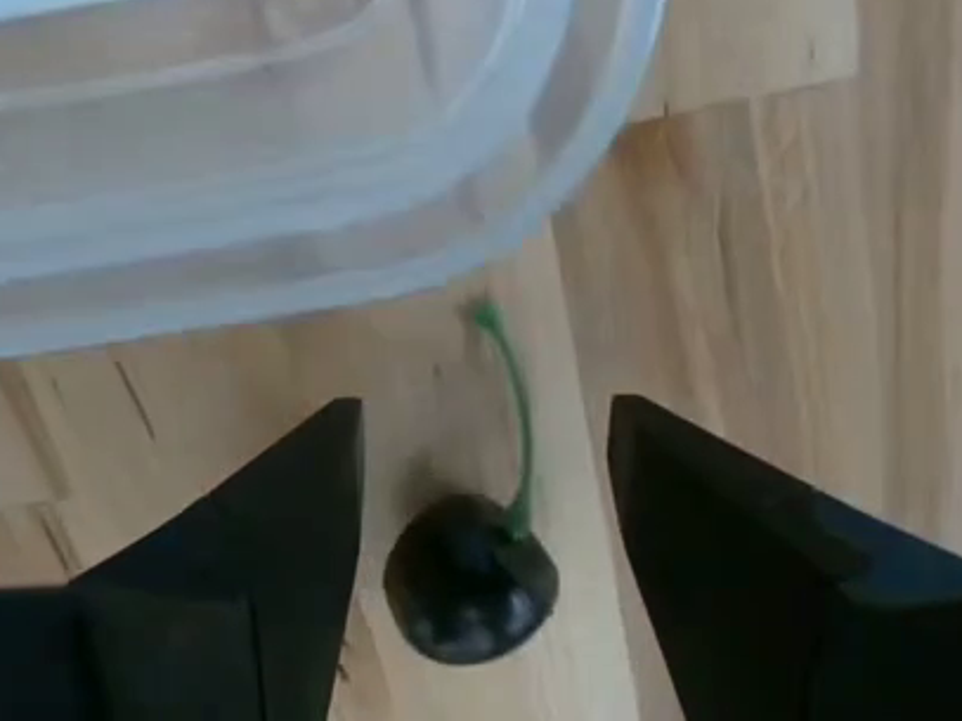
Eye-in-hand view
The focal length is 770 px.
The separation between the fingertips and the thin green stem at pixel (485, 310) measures 1.9 centimeters.
